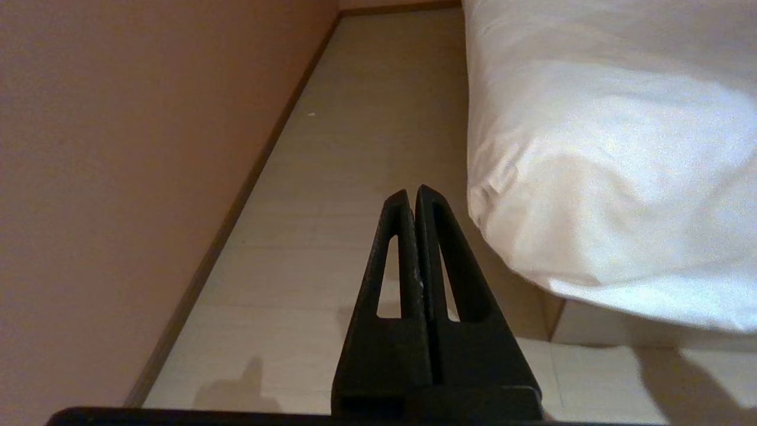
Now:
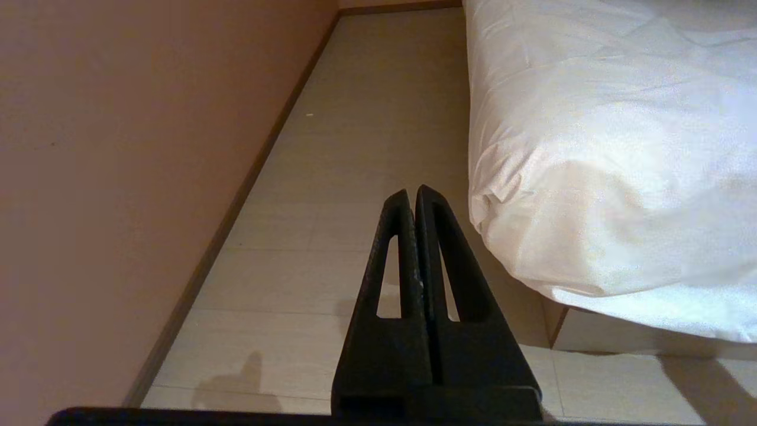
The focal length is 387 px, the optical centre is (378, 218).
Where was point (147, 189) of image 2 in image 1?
[151, 186]
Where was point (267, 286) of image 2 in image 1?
[269, 282]
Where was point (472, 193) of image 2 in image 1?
[470, 186]
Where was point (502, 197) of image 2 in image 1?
[500, 190]
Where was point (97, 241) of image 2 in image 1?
[103, 236]
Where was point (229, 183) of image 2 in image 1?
[231, 182]
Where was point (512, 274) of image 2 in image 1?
[510, 266]
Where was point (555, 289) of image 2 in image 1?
[551, 279]
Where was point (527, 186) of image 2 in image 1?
[524, 178]
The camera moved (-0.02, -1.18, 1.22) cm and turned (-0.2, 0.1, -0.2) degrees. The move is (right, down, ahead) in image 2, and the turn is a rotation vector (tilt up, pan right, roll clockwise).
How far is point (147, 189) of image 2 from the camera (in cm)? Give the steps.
Same point in image 1: (151, 186)
Lens distortion: small
Without the rotation = (151, 186) rotated by (0.2, -0.1, 0.2) degrees = (150, 184)
Parallax in y = 184 - 189 = -5 px, too small to triangulate
Depth ≈ 83.8 cm
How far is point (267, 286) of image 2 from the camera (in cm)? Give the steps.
Same point in image 1: (269, 282)
Lens distortion: small
Without the rotation = (269, 282) rotated by (0.2, -0.1, 0.2) degrees = (268, 280)
Parallax in y = 280 - 286 = -6 px, too small to triangulate
Depth ≈ 98.5 cm
